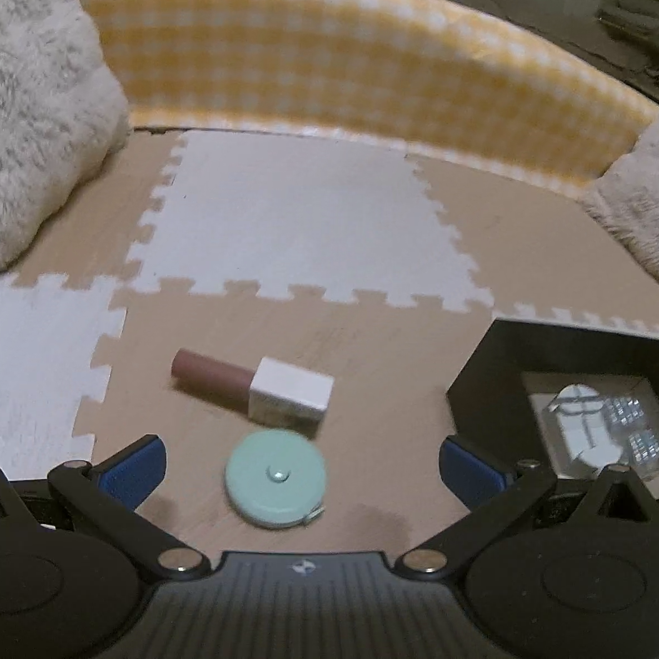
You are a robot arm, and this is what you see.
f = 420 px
would the yellow checked cushion at (212, 38) travel farther from the camera or closer to it on its way to the small white box at (286, 392)? -> closer
To get to the small white box at (286, 392), does the yellow checked cushion at (212, 38) need to travel up or down in the frame? -> down
Compared with 20 mm, is the small white box at (286, 392) wider? Answer yes or no. -> yes
